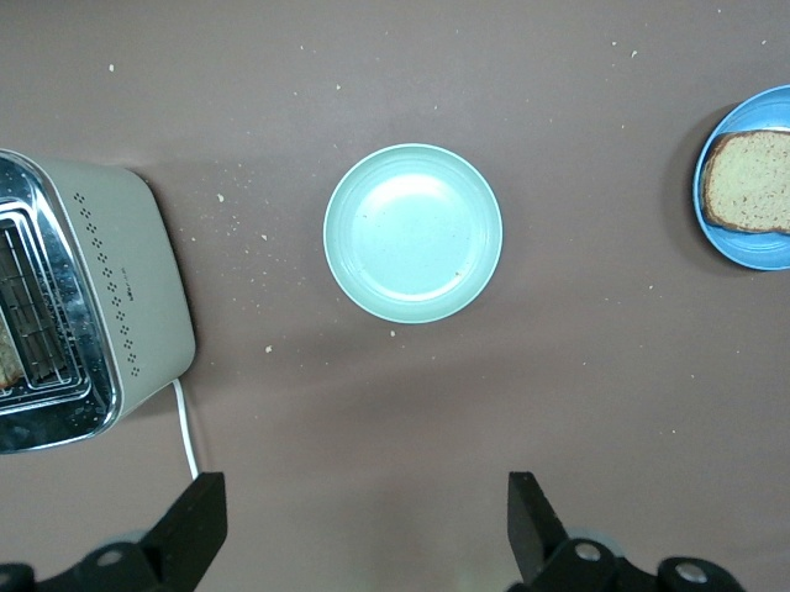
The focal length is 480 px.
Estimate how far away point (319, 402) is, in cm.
59.3
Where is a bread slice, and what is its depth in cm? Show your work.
Pixel: (747, 167)
Endpoints: (746, 132), (746, 231)
Size in pixels = 231 − 132 = 99 px
Actual size ≈ 10.6 cm
Distance = focal length × actual size / size in pixels = 480 × 10.6 / 99 = 51.4 cm
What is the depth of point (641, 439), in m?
0.605
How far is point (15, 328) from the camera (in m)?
0.397
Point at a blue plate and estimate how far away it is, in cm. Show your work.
Pixel: (412, 222)
Endpoints: (412, 144), (412, 322)
Size in pixels = 322 − 144 = 178 px
Actual size ≈ 19.9 cm
Distance = focal length × actual size / size in pixels = 480 × 19.9 / 178 = 53.7 cm
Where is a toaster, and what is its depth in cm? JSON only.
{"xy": [96, 333], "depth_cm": 39.3}
